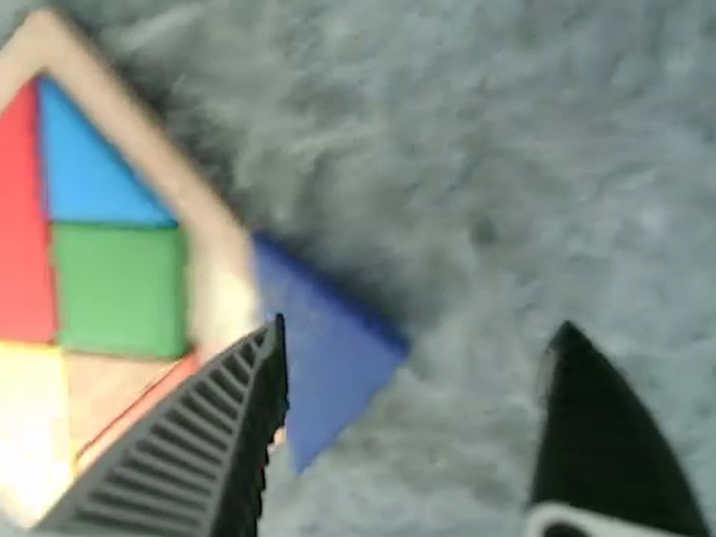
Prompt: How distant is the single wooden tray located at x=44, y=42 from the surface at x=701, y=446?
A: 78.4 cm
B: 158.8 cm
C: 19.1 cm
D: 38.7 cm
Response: C

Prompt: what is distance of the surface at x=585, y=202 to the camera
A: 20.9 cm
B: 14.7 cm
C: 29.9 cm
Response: B

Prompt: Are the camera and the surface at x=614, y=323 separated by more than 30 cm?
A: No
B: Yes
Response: A

